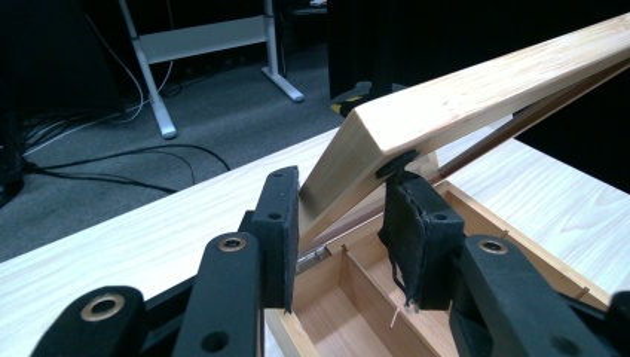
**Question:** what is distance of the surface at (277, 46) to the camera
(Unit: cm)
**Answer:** About 207.1 cm from the camera.

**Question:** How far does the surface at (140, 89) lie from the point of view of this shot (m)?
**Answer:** It's about 1.892 m away.

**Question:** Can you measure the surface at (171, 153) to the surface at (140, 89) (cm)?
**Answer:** Somewhere around 62.2 cm.

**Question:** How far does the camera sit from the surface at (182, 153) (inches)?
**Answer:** It's about 61.4 in away.

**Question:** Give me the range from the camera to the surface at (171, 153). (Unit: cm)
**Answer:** The depth is 155.9 cm.

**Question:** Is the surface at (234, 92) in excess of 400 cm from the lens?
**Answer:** no

